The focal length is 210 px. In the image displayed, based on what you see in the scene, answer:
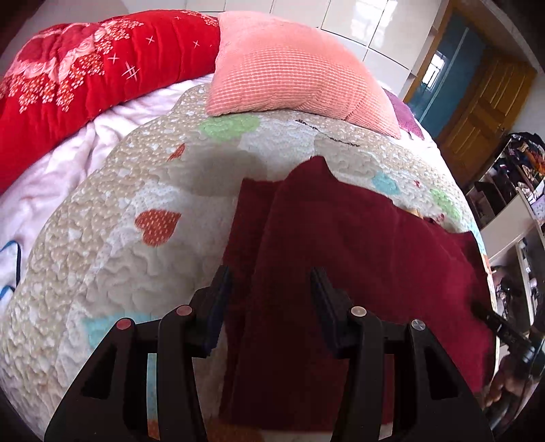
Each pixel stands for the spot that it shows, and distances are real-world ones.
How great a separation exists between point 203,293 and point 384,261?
0.16 metres

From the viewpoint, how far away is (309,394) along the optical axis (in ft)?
0.34

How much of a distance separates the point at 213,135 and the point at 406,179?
1.109 feet

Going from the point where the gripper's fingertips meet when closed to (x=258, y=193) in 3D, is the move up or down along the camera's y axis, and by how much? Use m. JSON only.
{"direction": "up", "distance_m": 0.062}

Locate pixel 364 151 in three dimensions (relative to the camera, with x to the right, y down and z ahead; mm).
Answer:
(166, -126, 328)

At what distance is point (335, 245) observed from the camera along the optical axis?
0.16 metres

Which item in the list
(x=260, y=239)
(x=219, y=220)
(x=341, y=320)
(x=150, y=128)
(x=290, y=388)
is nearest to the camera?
(x=341, y=320)

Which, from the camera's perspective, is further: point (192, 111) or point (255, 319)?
point (192, 111)

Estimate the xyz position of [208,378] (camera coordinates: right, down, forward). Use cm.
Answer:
(-4.4, 11.1, 11.6)

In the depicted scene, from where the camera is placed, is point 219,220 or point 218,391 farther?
point 219,220

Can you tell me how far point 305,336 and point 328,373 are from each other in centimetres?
3.4

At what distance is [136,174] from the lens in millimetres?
206

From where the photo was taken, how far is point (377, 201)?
0.729 ft

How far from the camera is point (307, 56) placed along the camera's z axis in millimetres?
259

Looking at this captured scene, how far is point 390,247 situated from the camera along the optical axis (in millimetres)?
185

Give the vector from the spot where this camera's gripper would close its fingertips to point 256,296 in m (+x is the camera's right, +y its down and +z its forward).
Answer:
(-0.008, 0.015, 0.005)

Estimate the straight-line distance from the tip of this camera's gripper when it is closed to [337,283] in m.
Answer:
0.05

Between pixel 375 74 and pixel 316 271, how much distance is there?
199.6 cm

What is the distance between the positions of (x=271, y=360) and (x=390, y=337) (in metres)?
0.08

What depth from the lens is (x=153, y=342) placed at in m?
0.06

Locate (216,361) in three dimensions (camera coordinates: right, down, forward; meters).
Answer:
(-0.038, 0.100, 0.125)

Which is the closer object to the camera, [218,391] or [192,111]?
[218,391]

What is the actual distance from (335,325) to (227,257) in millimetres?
109

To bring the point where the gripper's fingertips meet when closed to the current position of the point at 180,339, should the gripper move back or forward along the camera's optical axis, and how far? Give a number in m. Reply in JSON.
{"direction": "back", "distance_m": 0.069}

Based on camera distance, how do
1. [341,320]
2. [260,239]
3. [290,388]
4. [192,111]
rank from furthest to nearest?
[192,111] > [260,239] > [290,388] > [341,320]

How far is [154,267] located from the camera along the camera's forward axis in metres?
0.15

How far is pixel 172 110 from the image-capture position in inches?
11.12
